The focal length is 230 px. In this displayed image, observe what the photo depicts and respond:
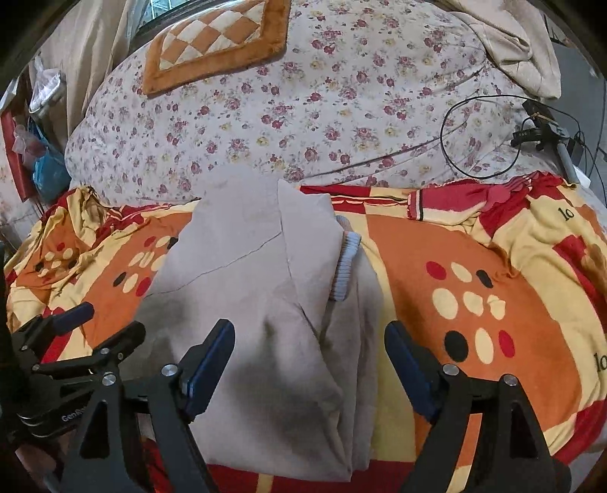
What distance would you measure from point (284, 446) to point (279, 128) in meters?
0.49

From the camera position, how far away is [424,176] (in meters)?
0.41

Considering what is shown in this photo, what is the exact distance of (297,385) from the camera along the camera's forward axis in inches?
4.64

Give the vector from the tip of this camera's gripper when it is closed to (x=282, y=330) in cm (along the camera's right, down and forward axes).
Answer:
(-1.6, 0.7, 1.0)

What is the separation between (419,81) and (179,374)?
605 millimetres

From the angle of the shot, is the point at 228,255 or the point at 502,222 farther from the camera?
the point at 502,222

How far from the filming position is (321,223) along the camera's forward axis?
0.17 metres

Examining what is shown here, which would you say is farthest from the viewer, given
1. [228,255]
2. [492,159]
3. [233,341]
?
[492,159]

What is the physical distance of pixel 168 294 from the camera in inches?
7.64

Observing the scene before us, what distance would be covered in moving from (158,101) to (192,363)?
660 millimetres

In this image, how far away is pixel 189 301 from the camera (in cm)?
18.2

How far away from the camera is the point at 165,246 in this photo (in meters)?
0.34

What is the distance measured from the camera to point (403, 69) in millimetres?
351

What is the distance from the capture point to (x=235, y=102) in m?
0.42

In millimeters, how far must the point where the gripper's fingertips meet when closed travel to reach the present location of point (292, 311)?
18

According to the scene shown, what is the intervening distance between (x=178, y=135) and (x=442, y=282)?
0.60 meters

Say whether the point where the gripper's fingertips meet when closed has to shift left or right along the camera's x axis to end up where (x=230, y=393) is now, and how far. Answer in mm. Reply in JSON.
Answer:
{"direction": "left", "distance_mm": 48}

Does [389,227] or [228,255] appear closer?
[228,255]

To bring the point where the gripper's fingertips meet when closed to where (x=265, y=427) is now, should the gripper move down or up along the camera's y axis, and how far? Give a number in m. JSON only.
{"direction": "down", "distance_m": 0.057}

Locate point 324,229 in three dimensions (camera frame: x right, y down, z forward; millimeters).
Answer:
(12, -21, 167)

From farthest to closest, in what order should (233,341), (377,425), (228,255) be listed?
1. (228,255)
2. (377,425)
3. (233,341)

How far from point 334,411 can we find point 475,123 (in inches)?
22.90

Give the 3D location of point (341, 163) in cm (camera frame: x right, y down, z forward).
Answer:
(6.4, -18.3, 41.7)

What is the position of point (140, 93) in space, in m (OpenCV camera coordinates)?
(-0.460, -0.457, 0.388)

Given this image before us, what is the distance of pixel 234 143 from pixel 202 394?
47.7cm

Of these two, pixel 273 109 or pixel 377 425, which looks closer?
pixel 377 425

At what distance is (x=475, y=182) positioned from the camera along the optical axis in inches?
13.72
